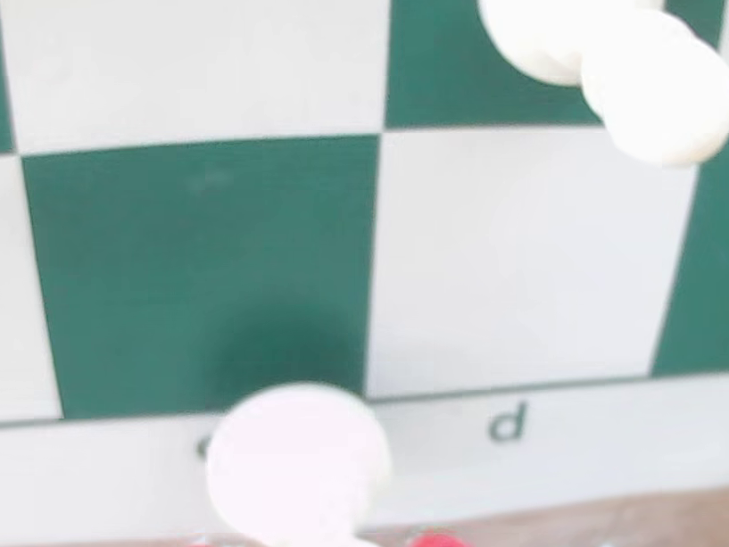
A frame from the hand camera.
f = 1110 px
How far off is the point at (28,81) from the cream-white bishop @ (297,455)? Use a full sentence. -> The Euclidean distance from the cream-white bishop @ (297,455) to the point at (28,81) measures 2.0 inches.
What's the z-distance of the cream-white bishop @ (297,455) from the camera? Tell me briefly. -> The cream-white bishop @ (297,455) is at a depth of 4.8 inches.
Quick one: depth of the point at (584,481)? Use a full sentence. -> The distance from the camera to the point at (584,481) is 6.0 inches.
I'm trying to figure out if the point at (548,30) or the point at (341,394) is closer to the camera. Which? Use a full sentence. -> Comparing the point at (548,30) and the point at (341,394), the smaller distance from the camera belongs to the point at (548,30).
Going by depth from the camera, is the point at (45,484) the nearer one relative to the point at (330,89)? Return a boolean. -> False
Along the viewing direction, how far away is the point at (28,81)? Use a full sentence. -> From the lens, the point at (28,81) is about 4.1 inches away.
